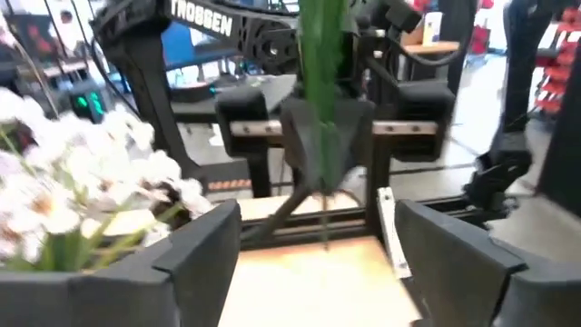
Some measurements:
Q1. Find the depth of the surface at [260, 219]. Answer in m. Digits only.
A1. 0.604

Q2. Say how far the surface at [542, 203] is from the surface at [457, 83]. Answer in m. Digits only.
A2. 1.315

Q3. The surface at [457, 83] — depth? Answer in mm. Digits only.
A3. 2805

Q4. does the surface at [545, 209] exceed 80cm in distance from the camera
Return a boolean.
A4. True

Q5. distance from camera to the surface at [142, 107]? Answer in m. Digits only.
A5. 0.429

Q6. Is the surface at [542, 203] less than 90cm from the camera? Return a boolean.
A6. False

